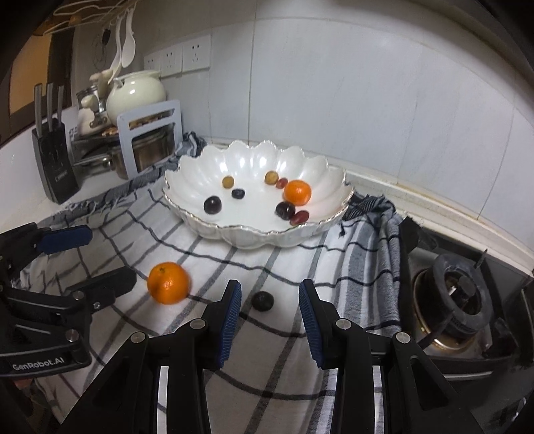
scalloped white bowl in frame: yes
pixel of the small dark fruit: <263, 300>
